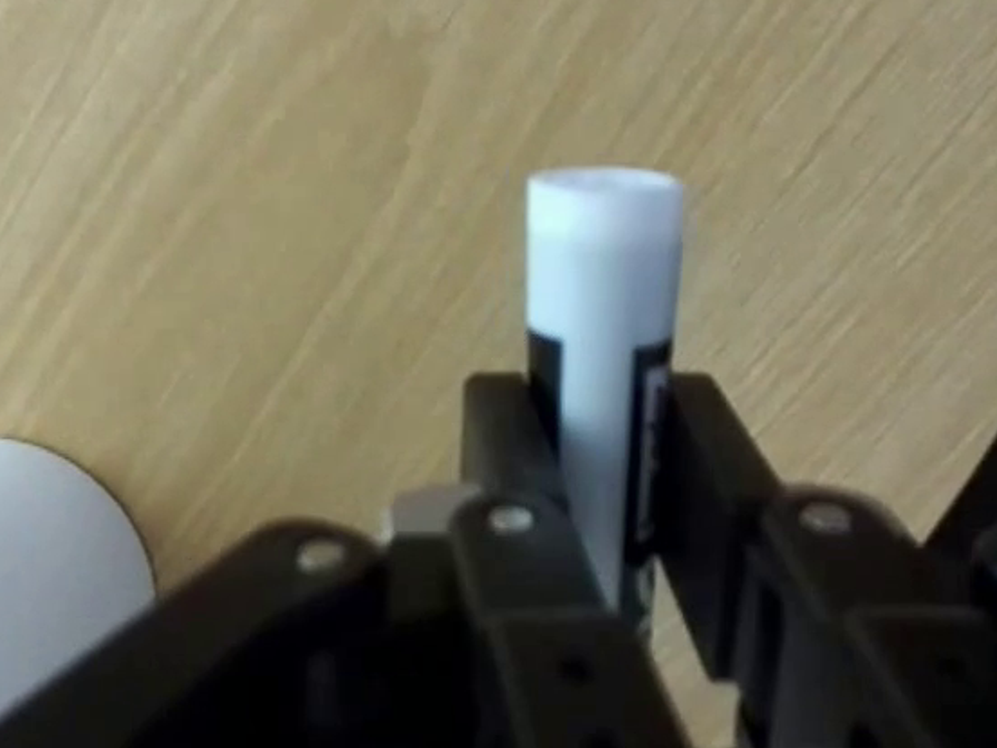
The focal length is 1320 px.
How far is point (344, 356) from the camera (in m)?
0.361
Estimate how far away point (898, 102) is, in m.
0.304
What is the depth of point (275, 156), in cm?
35.0
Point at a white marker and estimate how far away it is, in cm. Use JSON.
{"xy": [604, 212], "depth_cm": 15.1}
